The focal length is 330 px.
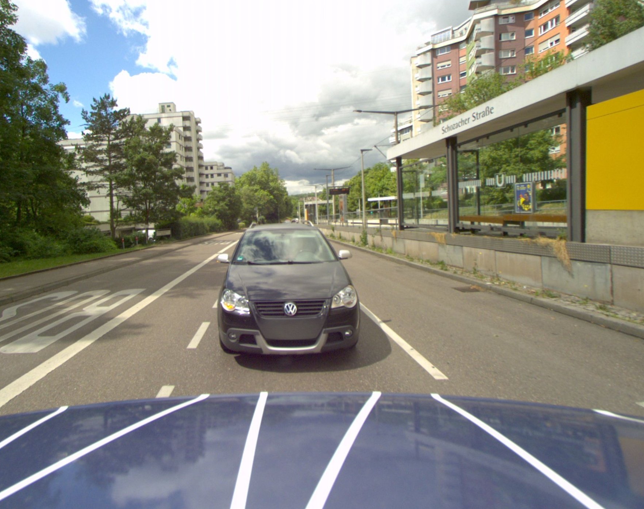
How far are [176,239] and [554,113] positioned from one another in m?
25.6

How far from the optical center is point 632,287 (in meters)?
5.32

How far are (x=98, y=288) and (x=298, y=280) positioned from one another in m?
7.27

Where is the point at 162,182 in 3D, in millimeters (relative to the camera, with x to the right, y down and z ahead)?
(-11941, -5272, 22804)

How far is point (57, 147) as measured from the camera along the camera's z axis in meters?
17.7

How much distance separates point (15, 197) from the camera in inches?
534

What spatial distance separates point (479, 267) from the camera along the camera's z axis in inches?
335

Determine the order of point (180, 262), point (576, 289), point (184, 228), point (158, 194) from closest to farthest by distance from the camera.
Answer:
point (576, 289), point (180, 262), point (158, 194), point (184, 228)

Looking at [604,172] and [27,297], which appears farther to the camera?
[27,297]

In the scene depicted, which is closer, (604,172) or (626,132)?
(626,132)

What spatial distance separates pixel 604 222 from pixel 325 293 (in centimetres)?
448

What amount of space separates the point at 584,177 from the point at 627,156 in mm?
698

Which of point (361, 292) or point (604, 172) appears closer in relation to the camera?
point (604, 172)

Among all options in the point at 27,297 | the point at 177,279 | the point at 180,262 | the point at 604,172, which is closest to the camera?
the point at 604,172

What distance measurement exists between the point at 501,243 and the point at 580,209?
233 centimetres

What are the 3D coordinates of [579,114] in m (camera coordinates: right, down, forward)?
(3.84, -2.17, 5.73)

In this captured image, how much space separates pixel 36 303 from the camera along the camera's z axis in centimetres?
669

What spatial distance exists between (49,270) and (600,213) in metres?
14.3

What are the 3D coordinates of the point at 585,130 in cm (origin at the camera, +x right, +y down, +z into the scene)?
(388, -191, 570)

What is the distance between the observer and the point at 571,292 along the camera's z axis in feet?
20.4

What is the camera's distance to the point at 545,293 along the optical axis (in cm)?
675

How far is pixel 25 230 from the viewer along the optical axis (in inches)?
618

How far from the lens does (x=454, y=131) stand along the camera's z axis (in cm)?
874
